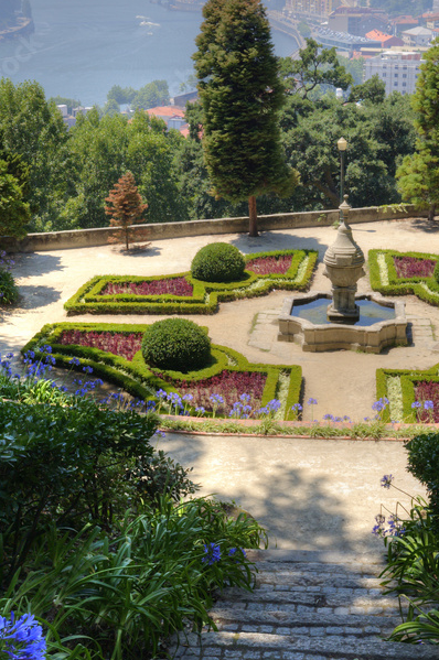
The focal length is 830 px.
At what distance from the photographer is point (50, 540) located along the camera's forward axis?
4.82 metres

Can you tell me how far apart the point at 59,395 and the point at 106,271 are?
9.10 meters

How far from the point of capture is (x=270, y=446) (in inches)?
407

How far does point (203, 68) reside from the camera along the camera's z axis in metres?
21.3

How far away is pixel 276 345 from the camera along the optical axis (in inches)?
614

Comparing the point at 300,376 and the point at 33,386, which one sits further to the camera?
the point at 300,376

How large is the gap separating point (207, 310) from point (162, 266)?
11.8 ft

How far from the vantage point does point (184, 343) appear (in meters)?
13.8

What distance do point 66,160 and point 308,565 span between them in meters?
28.8

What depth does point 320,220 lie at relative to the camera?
79.0ft

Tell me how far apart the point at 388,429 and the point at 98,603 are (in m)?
7.29

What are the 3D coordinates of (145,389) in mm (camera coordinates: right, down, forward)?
(-1137, 906, 12816)

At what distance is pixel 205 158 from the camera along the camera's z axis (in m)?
22.3

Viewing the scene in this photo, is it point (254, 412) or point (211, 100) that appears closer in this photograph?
point (254, 412)

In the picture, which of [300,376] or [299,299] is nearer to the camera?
[300,376]

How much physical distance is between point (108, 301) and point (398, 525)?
10167 mm

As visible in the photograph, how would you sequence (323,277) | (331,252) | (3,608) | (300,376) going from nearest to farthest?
(3,608), (300,376), (331,252), (323,277)

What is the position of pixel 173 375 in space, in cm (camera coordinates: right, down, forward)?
(-74, 73, 1362)

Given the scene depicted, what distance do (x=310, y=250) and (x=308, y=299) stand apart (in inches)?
146

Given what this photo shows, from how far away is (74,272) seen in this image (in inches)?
773

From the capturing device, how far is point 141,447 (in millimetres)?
5975

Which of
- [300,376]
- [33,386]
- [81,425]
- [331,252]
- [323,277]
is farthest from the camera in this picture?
[323,277]

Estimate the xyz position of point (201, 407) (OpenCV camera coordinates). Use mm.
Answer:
(-276, 1186, 12871)
